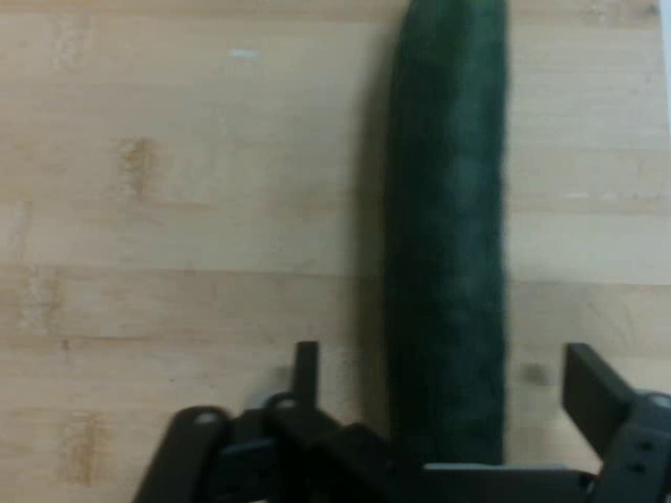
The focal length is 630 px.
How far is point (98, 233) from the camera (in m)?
0.22
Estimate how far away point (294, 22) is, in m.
0.23
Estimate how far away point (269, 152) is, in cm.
22.6
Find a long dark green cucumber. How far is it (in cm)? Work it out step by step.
Position in the image: (444, 267)
Edges: (386, 231), (501, 231)
Apparent size = 501 − 386 = 115 px
Actual size ≈ 3.5 cm
Distance = focal length × actual size / apparent size = 630 × 3.5 / 115 = 19.2 cm
